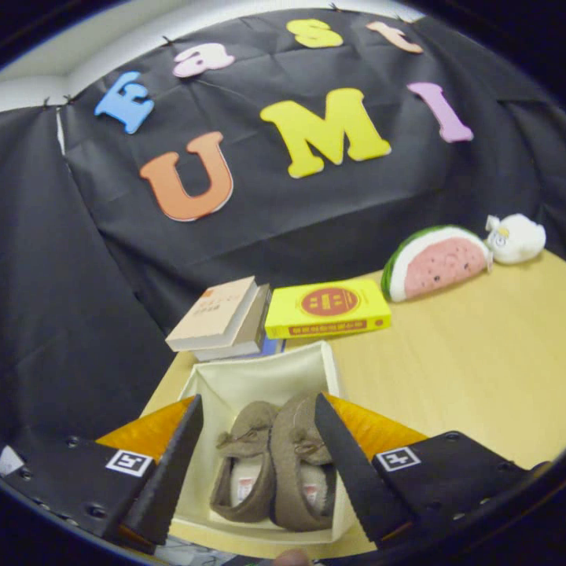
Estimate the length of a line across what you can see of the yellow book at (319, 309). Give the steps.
Actual size: about 26.9 cm
Edge pixels: (266, 315), (387, 302)
Size in the image = sqrt((387 - 266)^2 + (315 - 302)^2) = 122 px
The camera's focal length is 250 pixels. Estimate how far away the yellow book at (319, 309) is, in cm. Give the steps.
Distance = focal length * actual size / size in the image = 250 * 26.9 / 122 = 55.1 cm
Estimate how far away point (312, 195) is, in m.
0.739
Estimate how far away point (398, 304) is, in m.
0.537
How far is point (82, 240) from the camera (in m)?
0.770
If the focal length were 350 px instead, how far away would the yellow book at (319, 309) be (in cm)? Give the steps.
Distance = focal length * actual size / size in the image = 350 * 26.9 / 122 = 77.2 cm
